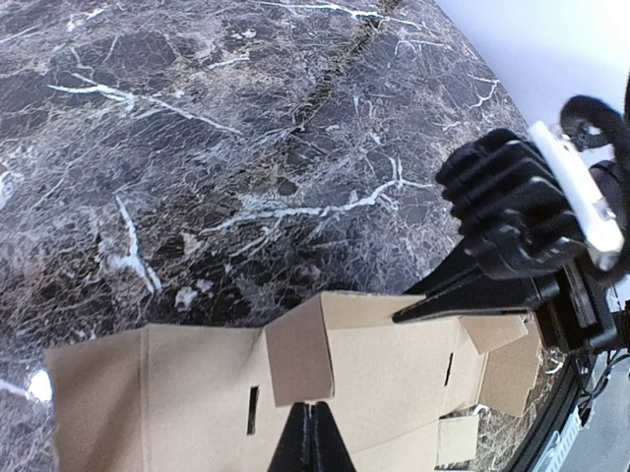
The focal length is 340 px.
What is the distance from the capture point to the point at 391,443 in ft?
0.674

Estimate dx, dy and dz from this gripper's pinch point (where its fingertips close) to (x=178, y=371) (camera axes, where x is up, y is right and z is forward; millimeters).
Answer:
(-6, -59, 43)

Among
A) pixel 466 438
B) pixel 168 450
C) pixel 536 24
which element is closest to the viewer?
pixel 168 450

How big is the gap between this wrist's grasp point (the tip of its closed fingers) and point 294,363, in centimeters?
3.6

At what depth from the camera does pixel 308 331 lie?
0.407ft

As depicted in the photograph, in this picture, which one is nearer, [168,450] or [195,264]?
[168,450]

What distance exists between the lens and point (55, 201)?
184mm

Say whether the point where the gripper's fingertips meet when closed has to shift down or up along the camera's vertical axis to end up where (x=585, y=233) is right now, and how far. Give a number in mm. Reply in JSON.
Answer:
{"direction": "up", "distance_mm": 55}

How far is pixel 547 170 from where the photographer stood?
67mm

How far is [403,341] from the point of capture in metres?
0.212

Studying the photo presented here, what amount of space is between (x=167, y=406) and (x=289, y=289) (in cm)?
12.1

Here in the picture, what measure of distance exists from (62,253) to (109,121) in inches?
4.08

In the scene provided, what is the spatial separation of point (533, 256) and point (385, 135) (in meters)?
0.279

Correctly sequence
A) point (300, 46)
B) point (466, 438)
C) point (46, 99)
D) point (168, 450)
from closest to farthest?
1. point (168, 450)
2. point (46, 99)
3. point (466, 438)
4. point (300, 46)

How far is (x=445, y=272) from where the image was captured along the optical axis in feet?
0.492

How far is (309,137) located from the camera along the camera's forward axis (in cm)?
28.0

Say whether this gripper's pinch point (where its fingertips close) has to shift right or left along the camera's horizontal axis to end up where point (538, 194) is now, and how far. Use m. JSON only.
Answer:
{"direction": "right", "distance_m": 0.047}

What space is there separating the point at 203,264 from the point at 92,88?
171 mm

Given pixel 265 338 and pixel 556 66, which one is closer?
pixel 265 338

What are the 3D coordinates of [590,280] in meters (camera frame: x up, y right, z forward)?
(-0.017, 0.114, 0.101)

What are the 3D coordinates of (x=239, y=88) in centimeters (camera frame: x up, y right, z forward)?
(12.8, -5.7, 26.7)

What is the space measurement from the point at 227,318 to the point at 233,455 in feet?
0.293

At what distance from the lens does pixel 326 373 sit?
112 millimetres

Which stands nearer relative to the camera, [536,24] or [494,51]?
[536,24]

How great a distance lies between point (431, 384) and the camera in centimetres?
22.8

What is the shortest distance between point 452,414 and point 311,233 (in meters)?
0.199

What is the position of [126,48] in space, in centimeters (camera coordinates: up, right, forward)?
(16.5, -15.7, 23.5)
